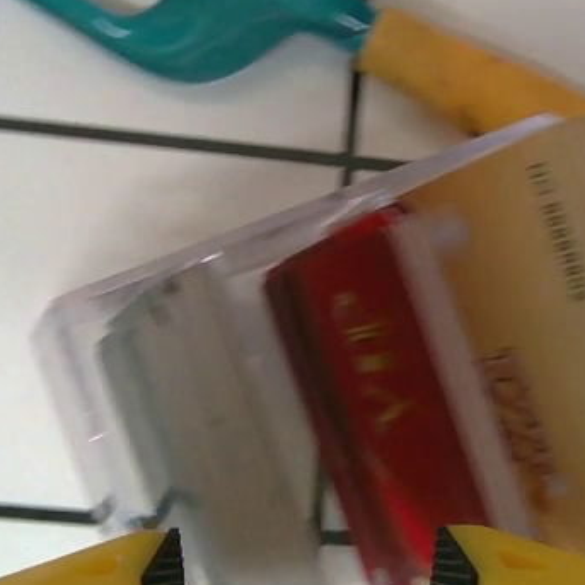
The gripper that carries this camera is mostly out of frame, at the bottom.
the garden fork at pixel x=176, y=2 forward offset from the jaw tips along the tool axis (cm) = 12.1
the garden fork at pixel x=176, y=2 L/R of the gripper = left
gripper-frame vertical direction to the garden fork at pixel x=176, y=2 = up
